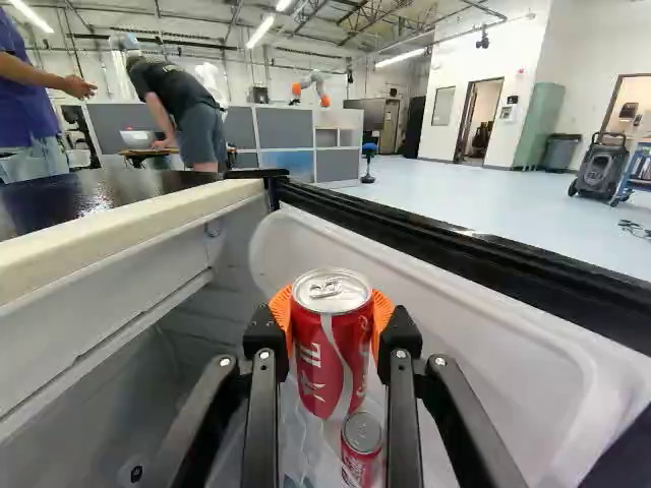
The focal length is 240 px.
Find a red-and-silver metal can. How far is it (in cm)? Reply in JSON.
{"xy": [331, 297], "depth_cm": 16.5}
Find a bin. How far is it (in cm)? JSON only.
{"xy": [561, 144], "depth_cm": 556.7}
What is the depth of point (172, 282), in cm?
34.8
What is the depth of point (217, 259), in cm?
43.1
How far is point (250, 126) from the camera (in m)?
3.242
